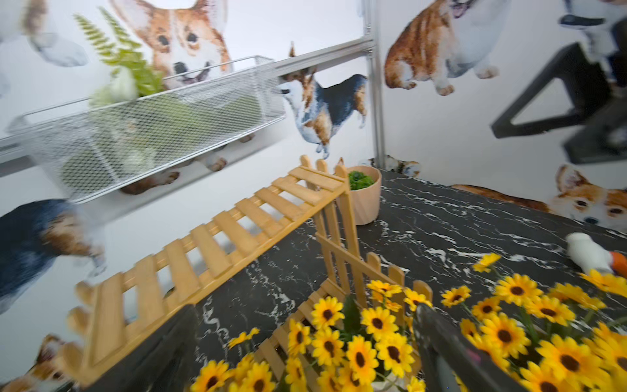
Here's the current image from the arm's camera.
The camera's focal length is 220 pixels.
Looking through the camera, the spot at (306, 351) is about 242 mm away.
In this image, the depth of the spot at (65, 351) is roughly 153 mm.
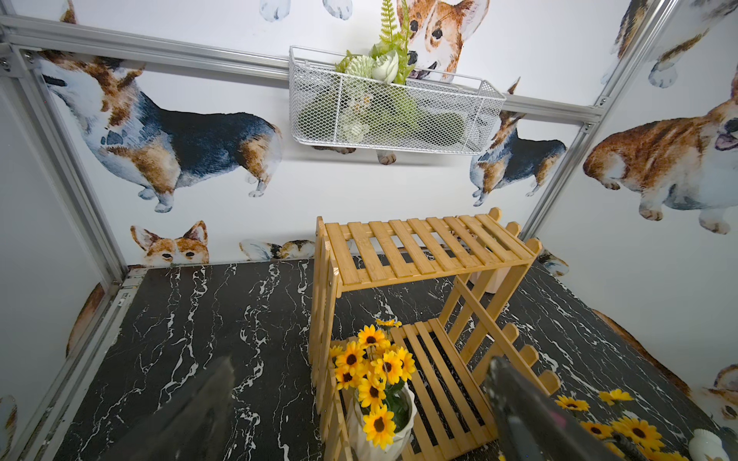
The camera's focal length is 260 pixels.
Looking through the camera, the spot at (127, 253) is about 577 mm away.
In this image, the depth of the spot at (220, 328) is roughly 499 mm.
